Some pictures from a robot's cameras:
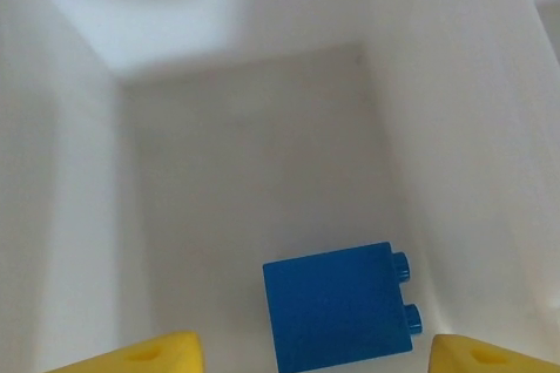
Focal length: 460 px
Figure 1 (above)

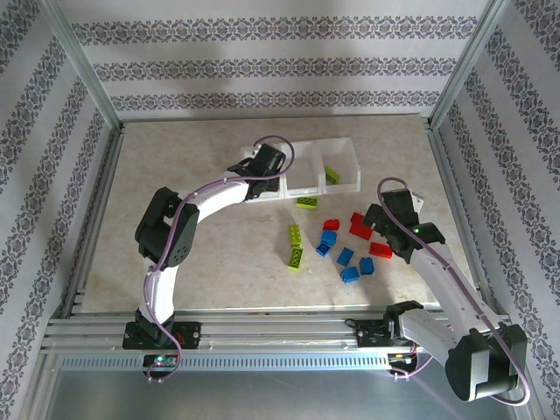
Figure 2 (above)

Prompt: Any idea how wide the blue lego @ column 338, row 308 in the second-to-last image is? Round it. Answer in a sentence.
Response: Side to side, the width of the blue lego @ column 338, row 308 in the second-to-last image is about 4 cm.

